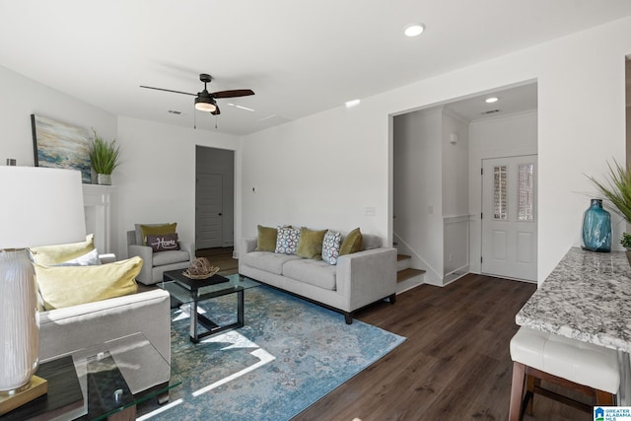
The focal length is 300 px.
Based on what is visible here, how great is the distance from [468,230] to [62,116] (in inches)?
249

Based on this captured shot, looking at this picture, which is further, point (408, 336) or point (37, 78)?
point (37, 78)

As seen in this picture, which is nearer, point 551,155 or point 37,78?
point 551,155

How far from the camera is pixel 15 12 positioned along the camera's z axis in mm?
2254

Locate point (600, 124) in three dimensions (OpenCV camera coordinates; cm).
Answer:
(224, -67, 237)

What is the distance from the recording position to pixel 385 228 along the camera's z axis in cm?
394

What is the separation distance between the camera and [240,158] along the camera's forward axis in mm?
6551

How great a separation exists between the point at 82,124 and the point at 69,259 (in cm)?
260

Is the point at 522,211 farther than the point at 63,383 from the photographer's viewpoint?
Yes

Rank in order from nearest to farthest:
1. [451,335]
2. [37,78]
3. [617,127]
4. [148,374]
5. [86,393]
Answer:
1. [86,393]
2. [148,374]
3. [617,127]
4. [451,335]
5. [37,78]

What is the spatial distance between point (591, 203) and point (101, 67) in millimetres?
4704

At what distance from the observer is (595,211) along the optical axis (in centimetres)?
215

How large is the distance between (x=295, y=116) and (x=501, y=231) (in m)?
3.88

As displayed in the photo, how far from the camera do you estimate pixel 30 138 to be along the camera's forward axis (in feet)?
11.6

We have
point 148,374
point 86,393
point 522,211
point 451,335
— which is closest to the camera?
point 86,393

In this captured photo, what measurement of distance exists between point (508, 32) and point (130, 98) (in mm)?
4435

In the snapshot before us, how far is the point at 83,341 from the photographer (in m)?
1.57

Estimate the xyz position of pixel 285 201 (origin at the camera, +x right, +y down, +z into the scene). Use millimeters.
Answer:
(-549, -162, 5508)

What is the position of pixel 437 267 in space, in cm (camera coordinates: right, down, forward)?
(182, 86, 451)

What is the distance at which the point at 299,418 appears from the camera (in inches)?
69.7

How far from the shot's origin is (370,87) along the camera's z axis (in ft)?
12.2

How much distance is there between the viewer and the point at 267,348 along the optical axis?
2.57 metres

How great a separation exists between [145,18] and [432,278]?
179 inches
